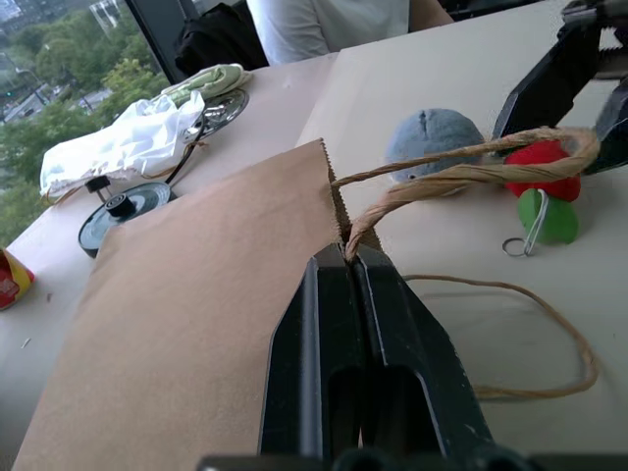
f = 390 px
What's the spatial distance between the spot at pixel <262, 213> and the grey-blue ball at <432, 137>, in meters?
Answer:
Best guess: 0.182 meters.
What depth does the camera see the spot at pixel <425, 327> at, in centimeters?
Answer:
The camera is 6.7 centimeters from the spot at pixel <425, 327>.
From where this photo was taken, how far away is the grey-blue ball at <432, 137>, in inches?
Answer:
About 11.4 inches from the camera.
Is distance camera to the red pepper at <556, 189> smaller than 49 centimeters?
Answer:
Yes.
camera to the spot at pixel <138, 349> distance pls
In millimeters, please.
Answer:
I'd say 142 millimeters.
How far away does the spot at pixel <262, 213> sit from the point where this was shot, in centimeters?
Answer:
Depth: 16.2 centimeters.
